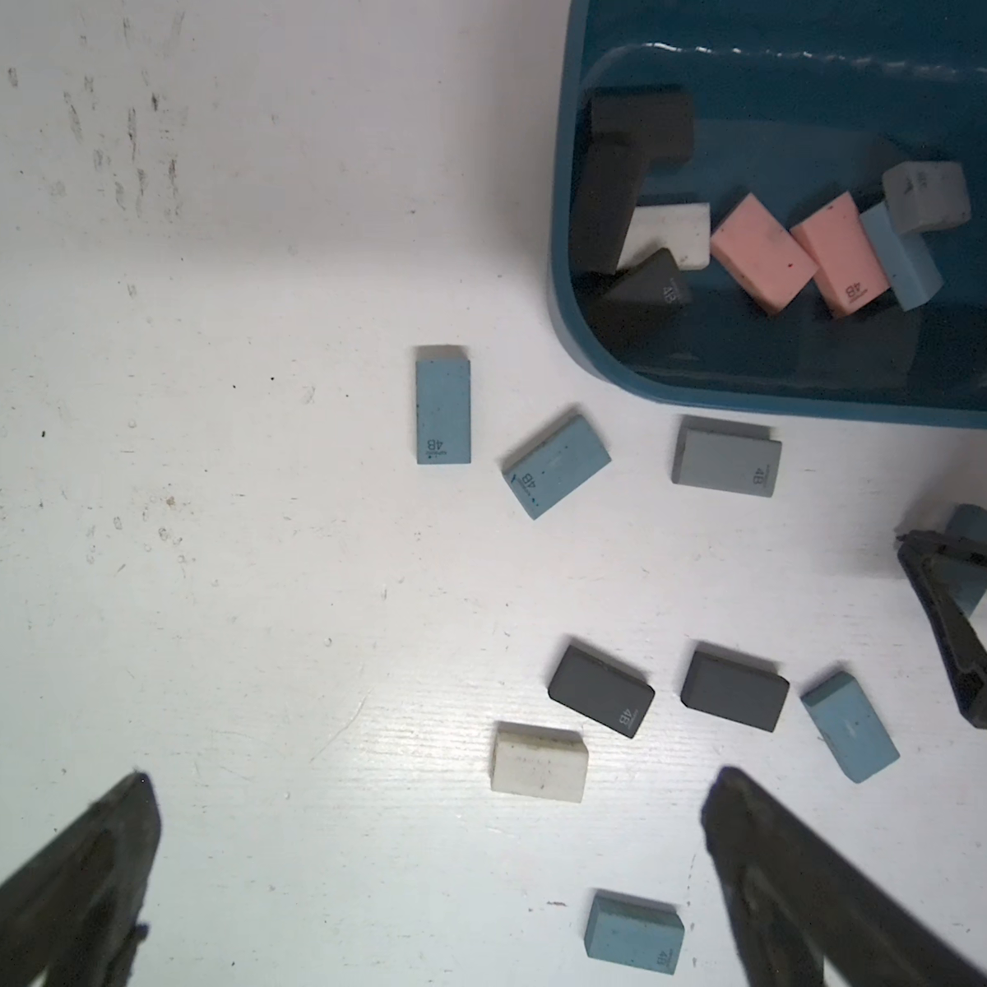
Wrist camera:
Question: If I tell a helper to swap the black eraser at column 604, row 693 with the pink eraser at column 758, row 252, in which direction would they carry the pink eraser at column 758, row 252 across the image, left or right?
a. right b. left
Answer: b. left

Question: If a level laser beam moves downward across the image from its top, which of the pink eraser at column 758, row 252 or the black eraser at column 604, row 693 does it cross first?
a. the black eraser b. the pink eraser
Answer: b. the pink eraser

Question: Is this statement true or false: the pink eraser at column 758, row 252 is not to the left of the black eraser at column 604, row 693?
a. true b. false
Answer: a. true

